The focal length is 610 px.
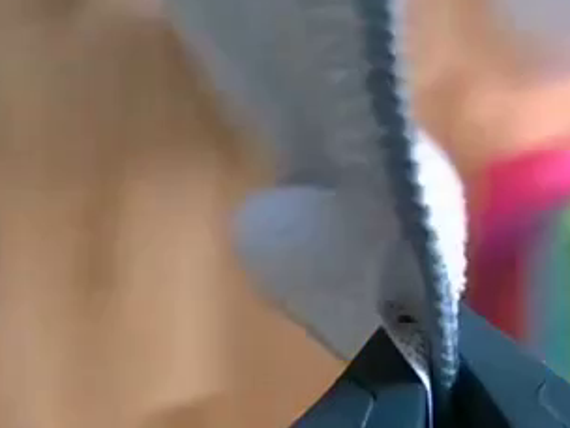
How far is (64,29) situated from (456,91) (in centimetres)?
22.2

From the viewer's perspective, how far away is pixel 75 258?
28.9 centimetres

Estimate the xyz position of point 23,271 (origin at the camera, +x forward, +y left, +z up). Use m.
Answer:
(0.282, 0.112, -0.025)

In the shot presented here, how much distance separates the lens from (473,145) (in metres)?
0.380

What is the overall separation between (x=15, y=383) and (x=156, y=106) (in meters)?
0.138

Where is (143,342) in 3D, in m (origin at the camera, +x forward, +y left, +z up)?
(0.304, 0.066, -0.062)

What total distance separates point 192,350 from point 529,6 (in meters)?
0.277

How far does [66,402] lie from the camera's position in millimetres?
292

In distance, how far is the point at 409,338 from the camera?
0.084 meters

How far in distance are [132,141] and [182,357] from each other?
108 mm

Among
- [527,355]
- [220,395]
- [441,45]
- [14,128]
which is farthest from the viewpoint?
[441,45]

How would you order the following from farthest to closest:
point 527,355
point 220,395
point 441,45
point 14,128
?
point 441,45 → point 220,395 → point 14,128 → point 527,355

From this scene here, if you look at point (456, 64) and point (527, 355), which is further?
point (456, 64)

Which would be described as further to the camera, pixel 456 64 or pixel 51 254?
pixel 456 64

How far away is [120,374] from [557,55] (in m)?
0.312

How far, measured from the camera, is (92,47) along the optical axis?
0.286m

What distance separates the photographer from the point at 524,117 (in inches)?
15.59

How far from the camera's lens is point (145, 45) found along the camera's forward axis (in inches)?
11.63

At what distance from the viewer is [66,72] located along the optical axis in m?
0.283

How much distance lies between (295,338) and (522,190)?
16.0 cm

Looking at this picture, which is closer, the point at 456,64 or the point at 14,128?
the point at 14,128

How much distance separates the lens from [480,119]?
1.249ft

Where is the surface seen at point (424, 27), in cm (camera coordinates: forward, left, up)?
(35.8, -8.5, 11.2)
